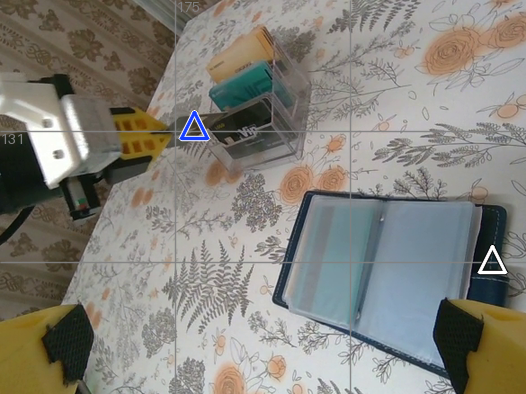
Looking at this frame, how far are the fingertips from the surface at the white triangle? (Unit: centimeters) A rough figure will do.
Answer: About 17 cm
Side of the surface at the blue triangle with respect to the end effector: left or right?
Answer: Left
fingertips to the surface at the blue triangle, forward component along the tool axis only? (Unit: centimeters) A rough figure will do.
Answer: About 27 cm
